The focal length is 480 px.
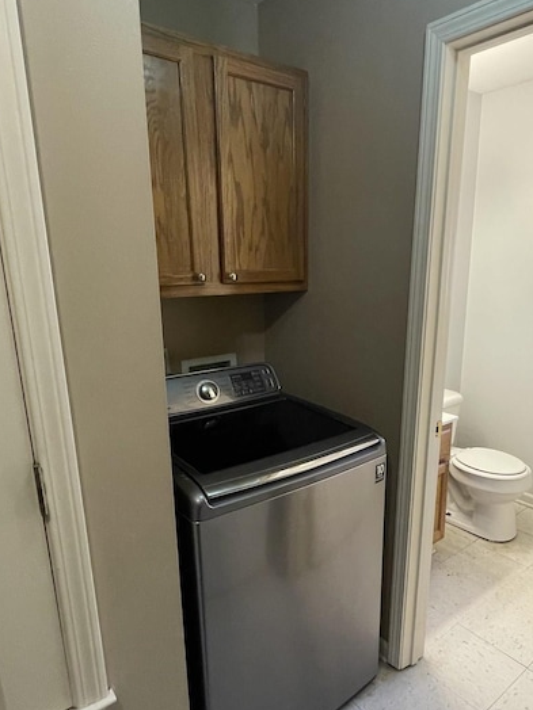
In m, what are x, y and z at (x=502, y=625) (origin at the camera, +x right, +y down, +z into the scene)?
(1.00, 1.15, 1.89)

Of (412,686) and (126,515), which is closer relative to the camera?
(126,515)

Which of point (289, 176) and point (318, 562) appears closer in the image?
point (318, 562)

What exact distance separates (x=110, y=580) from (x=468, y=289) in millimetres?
2732

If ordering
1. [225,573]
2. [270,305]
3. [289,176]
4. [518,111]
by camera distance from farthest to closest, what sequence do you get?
1. [518,111]
2. [270,305]
3. [289,176]
4. [225,573]

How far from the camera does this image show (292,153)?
1.77 metres

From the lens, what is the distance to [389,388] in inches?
63.3

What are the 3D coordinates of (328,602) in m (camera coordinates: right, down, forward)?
(0.20, 0.76, 1.42)

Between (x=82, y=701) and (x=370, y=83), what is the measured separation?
5.84 feet

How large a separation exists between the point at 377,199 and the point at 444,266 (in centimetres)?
31

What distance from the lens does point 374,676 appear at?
5.48ft

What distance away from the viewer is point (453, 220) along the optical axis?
146 cm

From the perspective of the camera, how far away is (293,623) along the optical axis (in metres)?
1.36

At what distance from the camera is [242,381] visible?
6.21 feet

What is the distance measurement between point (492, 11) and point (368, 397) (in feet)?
3.73

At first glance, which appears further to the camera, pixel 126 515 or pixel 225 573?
pixel 225 573

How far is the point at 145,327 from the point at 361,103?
3.81 ft

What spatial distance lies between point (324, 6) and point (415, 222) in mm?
836

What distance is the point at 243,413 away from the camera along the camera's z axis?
1.81 metres

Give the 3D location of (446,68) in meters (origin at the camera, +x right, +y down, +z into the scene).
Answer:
(0.50, -0.78, 1.34)

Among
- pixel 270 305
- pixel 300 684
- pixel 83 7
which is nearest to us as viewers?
pixel 83 7

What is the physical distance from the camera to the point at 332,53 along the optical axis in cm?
167

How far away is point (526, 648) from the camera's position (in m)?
1.77
